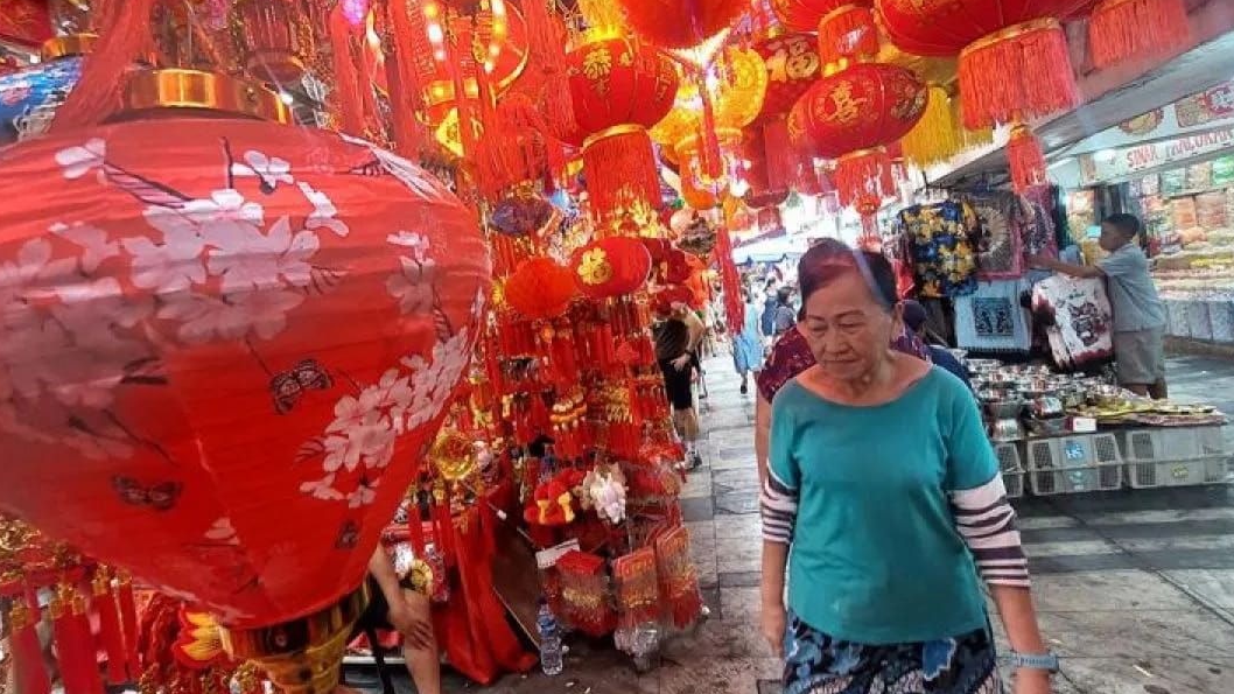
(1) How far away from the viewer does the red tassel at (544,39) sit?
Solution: 1.42 m
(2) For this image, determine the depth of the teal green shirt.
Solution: 1.24 m
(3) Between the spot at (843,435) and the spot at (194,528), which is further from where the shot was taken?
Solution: the spot at (843,435)
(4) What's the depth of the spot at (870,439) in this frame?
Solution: 1.24 m
